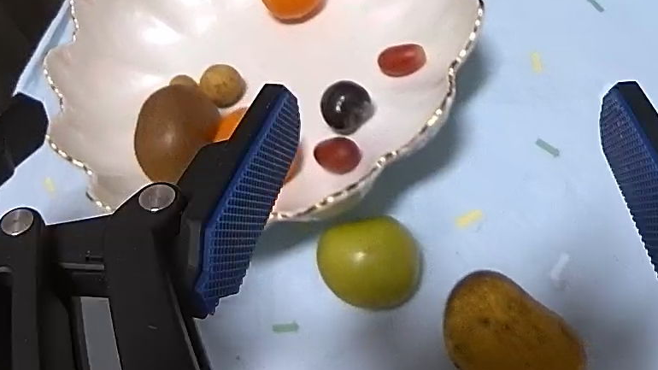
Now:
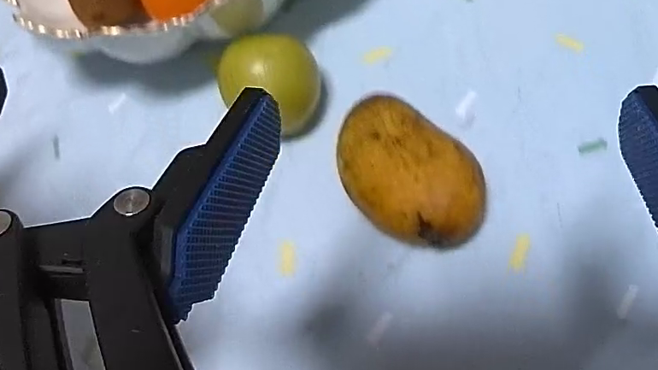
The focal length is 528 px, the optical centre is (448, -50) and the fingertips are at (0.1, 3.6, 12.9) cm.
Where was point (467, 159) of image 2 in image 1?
[571, 338]
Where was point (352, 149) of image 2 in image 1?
[462, 333]
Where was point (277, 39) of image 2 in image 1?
[375, 224]
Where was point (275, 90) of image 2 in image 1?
[380, 279]
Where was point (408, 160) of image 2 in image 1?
[519, 345]
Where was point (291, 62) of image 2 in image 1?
[393, 249]
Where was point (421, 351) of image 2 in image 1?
out of view
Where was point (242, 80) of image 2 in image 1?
[346, 274]
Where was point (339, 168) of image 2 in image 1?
[449, 348]
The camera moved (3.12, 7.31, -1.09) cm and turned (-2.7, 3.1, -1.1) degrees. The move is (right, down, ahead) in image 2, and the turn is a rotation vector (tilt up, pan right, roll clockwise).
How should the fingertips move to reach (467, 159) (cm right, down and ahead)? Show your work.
Same point in image 1: (571, 338)
Lens distortion: too large to triangulate
Estimated depth ≈ 18.8 cm
Right of the camera ≈ 0.7 cm
Down from the camera ≈ 7.9 cm
Offset = (right, down, depth) - fingertips = (0.7, 7.9, 18.8) - (0.1, 3.6, 12.9) = (0.6, 4.3, 5.9) cm
Would the fingertips close on that exact spot? no
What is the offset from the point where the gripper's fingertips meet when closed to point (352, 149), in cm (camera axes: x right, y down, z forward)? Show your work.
Same point in image 1: (462, 333)
Lens distortion: too large to triangulate
Estimated depth ≈ 19.7 cm
Right of the camera ≈ -3.8 cm
Down from the camera ≈ 7.9 cm
Offset = (right, down, depth) - fingertips = (-3.8, 7.9, 19.7) - (0.1, 3.6, 12.9) = (-3.9, 4.3, 6.8) cm
Would the fingertips close on that exact spot? no
